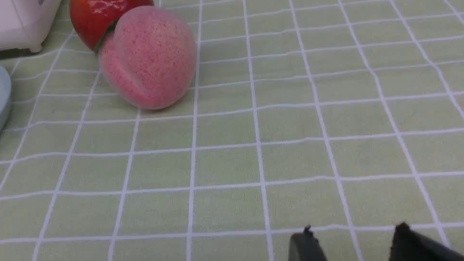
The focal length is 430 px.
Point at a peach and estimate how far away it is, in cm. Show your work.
Pixel: (148, 48)
Endpoints: (122, 96), (180, 18)
Size in pixels = sqrt((180 - 122)**2 + (96 - 18)**2) = 97 px
Real size ~ 7.5 cm
Depth = focal length * real size / size in pixels = 430 * 7.5 / 97 = 33.2 cm
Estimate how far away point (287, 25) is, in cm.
43.3
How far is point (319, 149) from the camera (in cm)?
30.5
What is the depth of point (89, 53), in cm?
45.0
